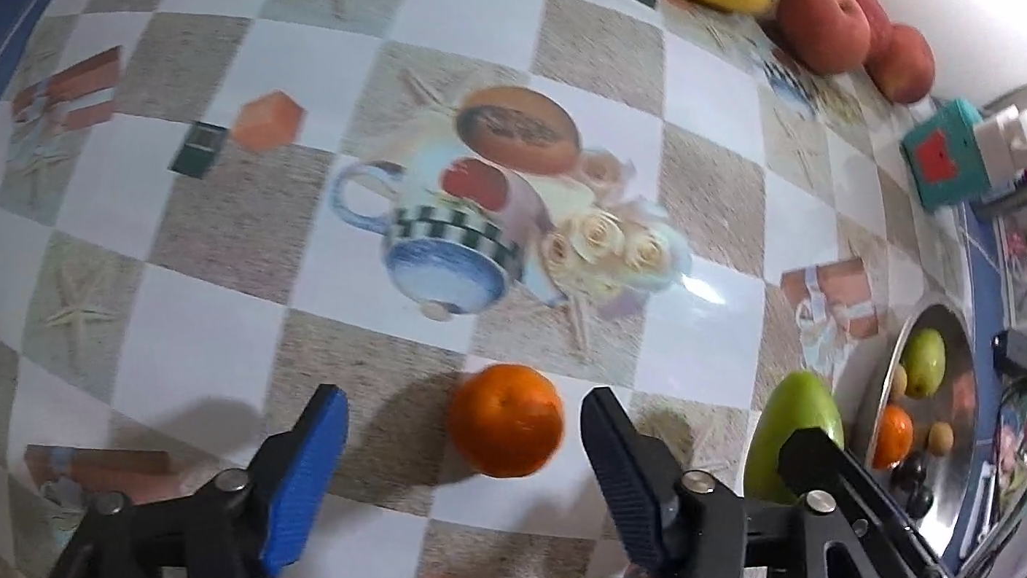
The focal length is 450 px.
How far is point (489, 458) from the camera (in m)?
0.123
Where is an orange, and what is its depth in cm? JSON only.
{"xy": [506, 420], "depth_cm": 12.3}
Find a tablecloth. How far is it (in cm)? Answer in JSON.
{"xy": [220, 271], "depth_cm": 15.0}
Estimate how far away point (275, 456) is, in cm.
7.8
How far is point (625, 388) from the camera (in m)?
0.159
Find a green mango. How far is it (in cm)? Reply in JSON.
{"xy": [788, 423], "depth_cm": 10.7}
